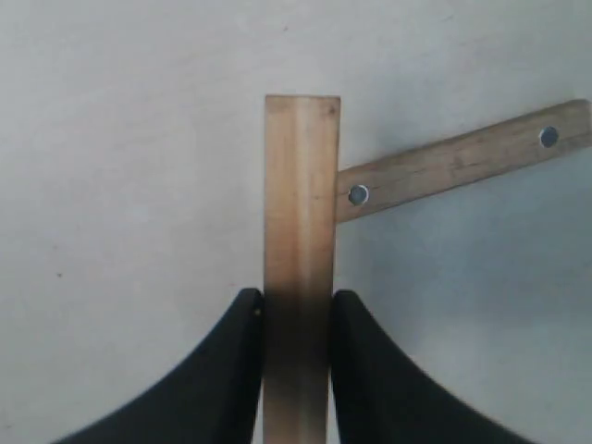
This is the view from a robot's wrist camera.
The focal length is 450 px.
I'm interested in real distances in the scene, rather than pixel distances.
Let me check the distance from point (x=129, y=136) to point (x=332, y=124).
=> Roughly 4.0 in.
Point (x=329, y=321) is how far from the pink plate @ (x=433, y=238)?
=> Can't see any pink plate.
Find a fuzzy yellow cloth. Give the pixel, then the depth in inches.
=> Not in view.
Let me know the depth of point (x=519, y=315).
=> Roughly 7.9 in.
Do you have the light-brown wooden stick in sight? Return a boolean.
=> True
